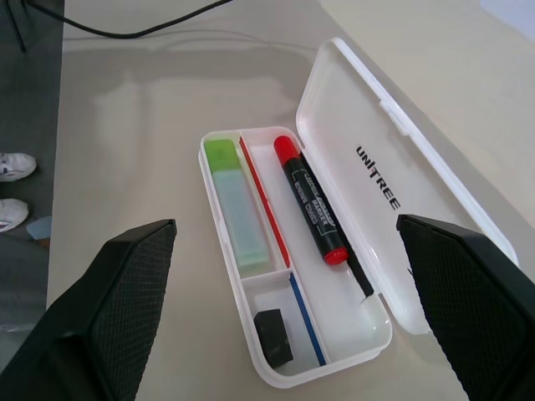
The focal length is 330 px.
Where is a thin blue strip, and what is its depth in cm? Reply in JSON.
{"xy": [292, 279], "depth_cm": 22.4}
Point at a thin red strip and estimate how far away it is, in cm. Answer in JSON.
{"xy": [242, 142], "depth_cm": 28.7}
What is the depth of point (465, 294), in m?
0.07
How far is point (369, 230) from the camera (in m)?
0.23
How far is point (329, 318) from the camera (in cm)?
21.7
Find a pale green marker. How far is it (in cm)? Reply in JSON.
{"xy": [240, 215], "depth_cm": 24.8}
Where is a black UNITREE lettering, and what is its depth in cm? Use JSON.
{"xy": [370, 164], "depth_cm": 22.2}
